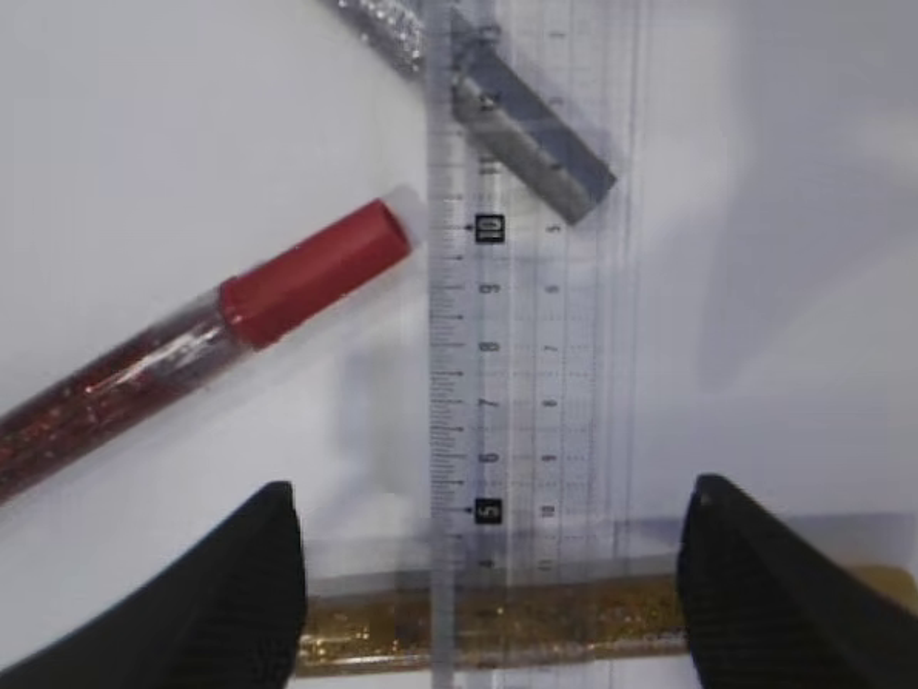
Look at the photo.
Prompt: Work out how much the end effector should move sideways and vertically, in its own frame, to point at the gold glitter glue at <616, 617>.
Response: The sideways and vertical offset from the gripper's axis to the gold glitter glue at <616, 617> is 1.0 inches to the right and 1.3 inches down.

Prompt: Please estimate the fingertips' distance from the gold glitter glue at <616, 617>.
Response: The gold glitter glue at <616, 617> is located 1.6 inches from the end effector's fingertips.

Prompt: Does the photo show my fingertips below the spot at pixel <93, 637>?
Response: No.

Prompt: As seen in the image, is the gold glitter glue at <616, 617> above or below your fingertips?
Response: The gold glitter glue at <616, 617> appears below the fingertips in the image.

